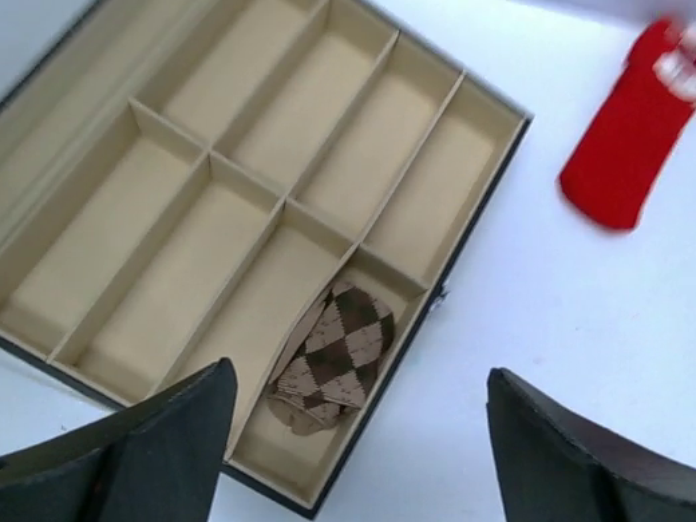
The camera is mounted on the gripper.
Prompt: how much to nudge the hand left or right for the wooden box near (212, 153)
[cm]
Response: Left by 10.7 cm.

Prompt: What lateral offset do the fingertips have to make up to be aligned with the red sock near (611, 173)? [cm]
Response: Right by 21.0 cm.

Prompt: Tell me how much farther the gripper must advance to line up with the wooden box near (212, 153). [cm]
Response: ~21.6 cm.

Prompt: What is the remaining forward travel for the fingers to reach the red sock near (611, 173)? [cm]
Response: ~32.0 cm.

